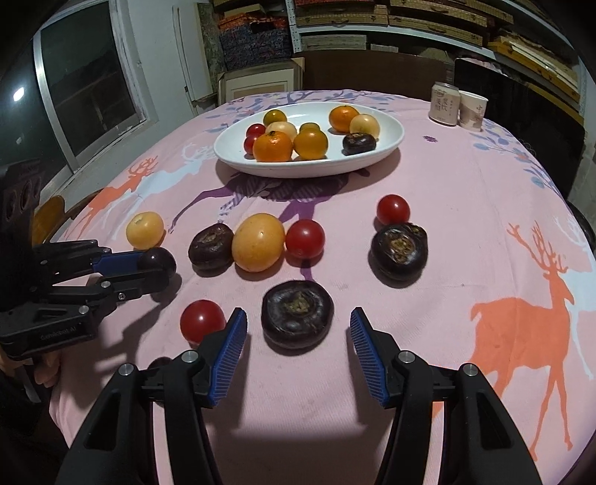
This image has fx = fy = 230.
<question>Which has less clearance from the photo's bottom edge, the paper cup or the dark brown oval fruit at x=209, y=250?</question>
<answer>The dark brown oval fruit.</answer>
<question>Rotate the picture so its left edge becomes the top. Is the round dark chestnut-like fruit at x=297, y=313 now below or above the paper cup?</question>
<answer>Above.</answer>
<question>Does the paper cup appear somewhere other than right of the photo's centre?</question>
<answer>No.</answer>
<question>Sorting the paper cup and the dark brown oval fruit at x=209, y=250 by pixel row counted from the top, smallest first, which ends up first in the list: the paper cup or the dark brown oval fruit at x=209, y=250?</question>
<answer>The paper cup.</answer>
